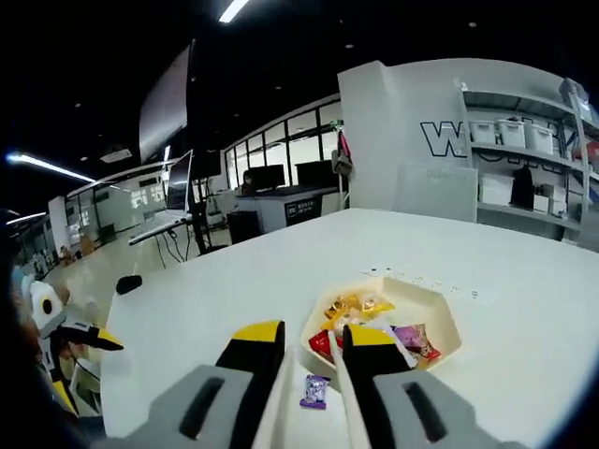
> From where this photo was taken, how far away is the tray at [440, 323] (meters)? Return JSON.
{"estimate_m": 0.21}
> From where this photo was taken, how far away is the spot at pixel [308, 110] (meters)? Return JSON.
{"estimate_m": 3.33}
> From where this photo was taken, how far away is the spot at pixel [210, 273] (meters)? Return JSON.
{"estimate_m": 0.46}
> From where this photo was taken, how far away is the spot at pixel [334, 289] (meters)? Return JSON.
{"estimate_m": 0.31}
> From where this photo was taken, how far away is the spot at pixel [343, 74] (meters)? Return JSON.
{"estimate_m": 2.04}
> From where this photo was taken, how far away is the spot at pixel [387, 144] (meters)? Return JSON.
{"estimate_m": 2.09}
> Could you estimate how far the spot at pixel [272, 303] is from the camera (meters)? Return JSON.
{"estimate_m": 0.34}
> What's the 3D distance the spot at pixel [272, 303] to the tray at [440, 323] (meters)? Return JSON.
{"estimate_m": 0.28}
